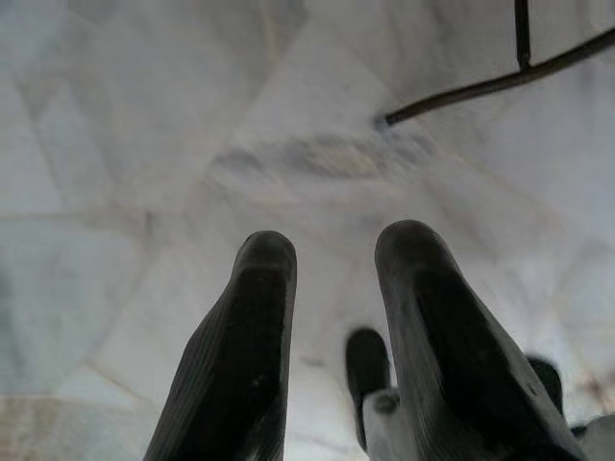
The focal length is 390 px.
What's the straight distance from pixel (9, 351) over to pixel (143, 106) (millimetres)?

500 mm

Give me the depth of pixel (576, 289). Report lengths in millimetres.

639 mm

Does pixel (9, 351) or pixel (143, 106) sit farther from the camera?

Pixel (143, 106)

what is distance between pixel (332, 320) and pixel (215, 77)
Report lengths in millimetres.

504 mm

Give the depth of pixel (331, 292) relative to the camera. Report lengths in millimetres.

646 mm

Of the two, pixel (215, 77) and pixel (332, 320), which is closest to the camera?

Pixel (332, 320)

